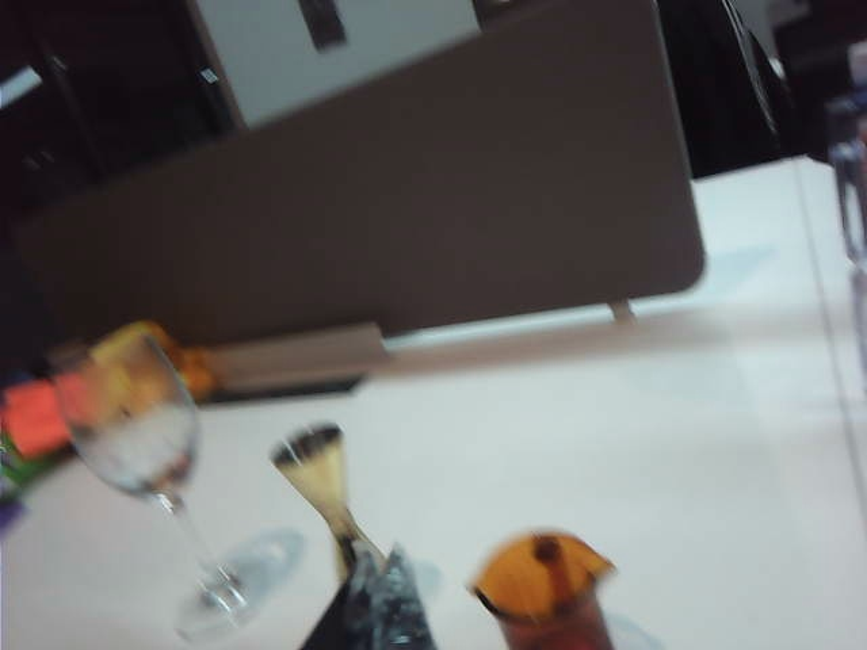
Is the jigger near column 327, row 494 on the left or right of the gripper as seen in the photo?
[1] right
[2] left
2

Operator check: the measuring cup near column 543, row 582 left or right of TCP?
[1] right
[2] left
1

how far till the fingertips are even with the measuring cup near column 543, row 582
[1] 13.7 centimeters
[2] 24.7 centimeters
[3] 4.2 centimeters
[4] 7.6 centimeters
1

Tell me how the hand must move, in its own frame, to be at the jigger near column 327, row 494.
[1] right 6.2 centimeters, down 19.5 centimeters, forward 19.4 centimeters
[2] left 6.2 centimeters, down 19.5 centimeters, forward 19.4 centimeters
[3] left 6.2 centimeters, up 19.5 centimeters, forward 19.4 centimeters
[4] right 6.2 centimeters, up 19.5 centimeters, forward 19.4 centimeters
2

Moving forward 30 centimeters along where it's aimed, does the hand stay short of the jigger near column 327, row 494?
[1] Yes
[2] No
2

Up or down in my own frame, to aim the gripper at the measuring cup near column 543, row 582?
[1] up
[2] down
2

